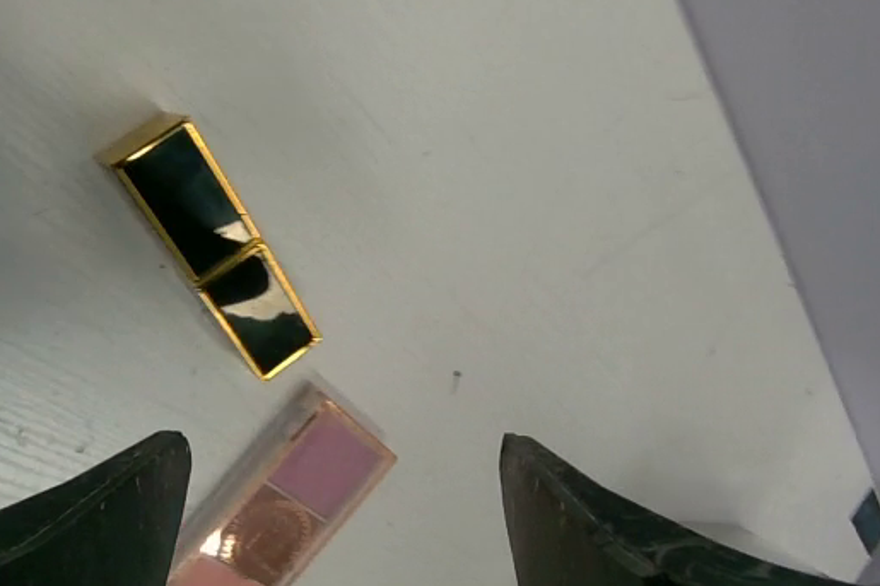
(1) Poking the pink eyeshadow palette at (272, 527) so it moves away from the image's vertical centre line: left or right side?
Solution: Right
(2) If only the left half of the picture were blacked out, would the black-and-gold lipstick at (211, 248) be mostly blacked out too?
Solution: Yes
